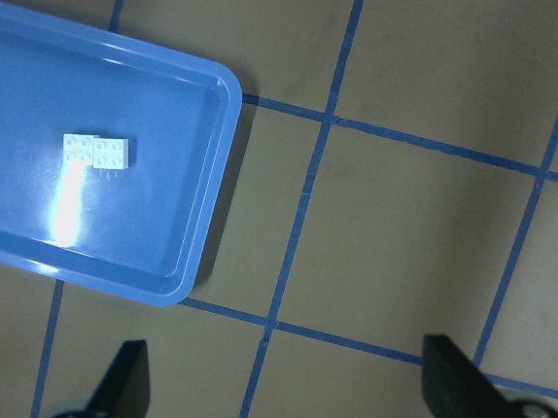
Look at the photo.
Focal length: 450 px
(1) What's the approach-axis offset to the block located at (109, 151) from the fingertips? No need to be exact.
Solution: Moving straight along its axis, the tool tip reaches the level of the block located at (109, 151) after 32 centimetres.
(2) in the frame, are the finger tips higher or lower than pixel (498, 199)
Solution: The finger tips are lower in the frame.
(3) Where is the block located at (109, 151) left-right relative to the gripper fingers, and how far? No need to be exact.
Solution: Centering the tool tip on the block located at (109, 151) calls for a sideways translation of 16 centimetres left.
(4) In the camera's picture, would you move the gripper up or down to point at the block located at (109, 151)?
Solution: In the camera picture, the vertical way to aim at the block located at (109, 151) is up.
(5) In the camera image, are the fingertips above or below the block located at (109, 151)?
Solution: In the camera image, the fingertips are below the block located at (109, 151).
